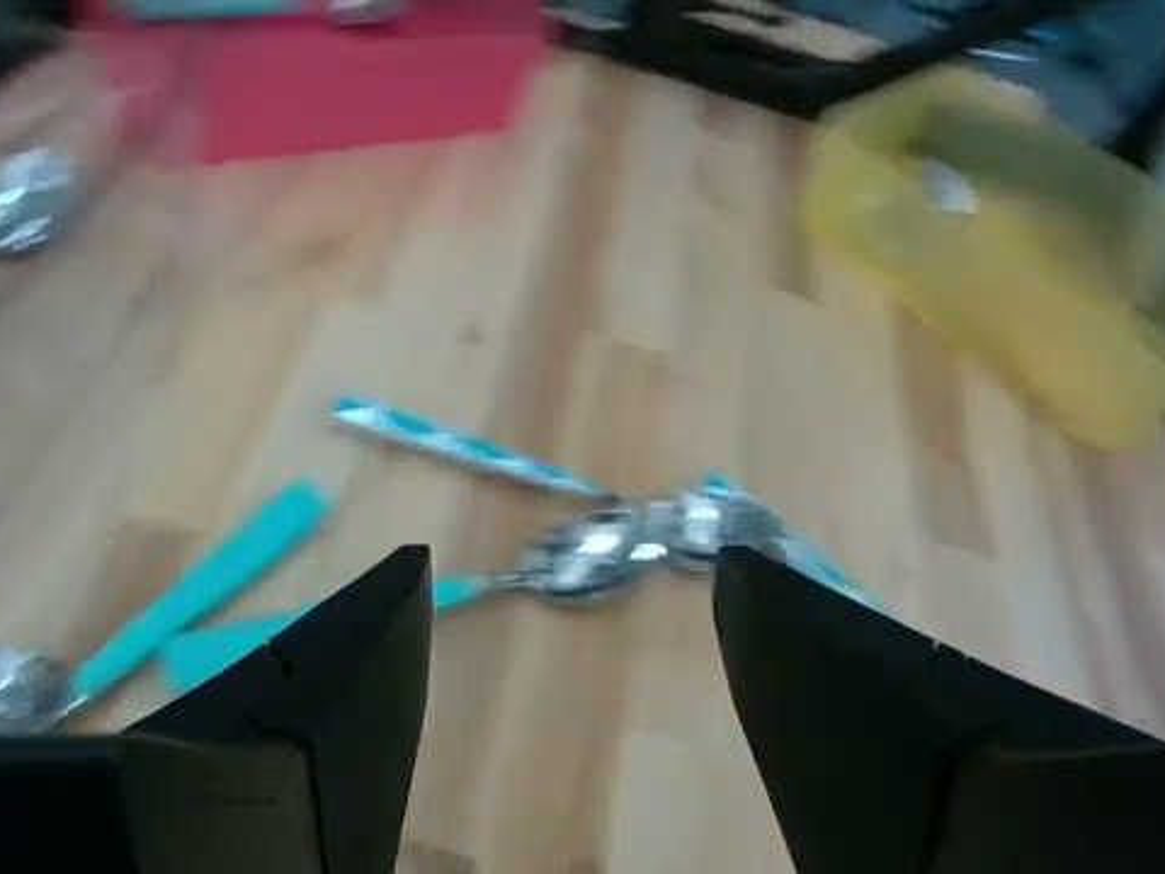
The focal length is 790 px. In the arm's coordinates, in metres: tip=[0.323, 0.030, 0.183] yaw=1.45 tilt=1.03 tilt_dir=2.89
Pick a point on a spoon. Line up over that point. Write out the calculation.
Spoon: at (583, 562)
Going straight down, the gripper lands at: (418, 854)
Offset right in the picture ≈ 0.059 m
Offset up in the picture ≈ 0.107 m
Picture right, in the arm's axes = (cos(yaw), sin(yaw)) = (cos(1.45), sin(1.45)) = (0.121, 0.993)
Picture up, in the arm's axes = (-sin(yaw), cos(yaw)) = (-0.993, 0.121)
Move = offset right * picture right + offset up * picture up = 0.059 * (0.121, 0.993) + 0.107 * (-0.993, 0.121) = (-0.099, 0.072) m
Goal = tip + move = (0.323, 0.030) + (-0.099, 0.072) = (0.224, 0.102) m
Distance to move = sqrt((-0.099)^2 + 0.072^2) = 0.122 m
Lined up to begin with (within 0.02 m)? 0.122 >= 0.02, so no
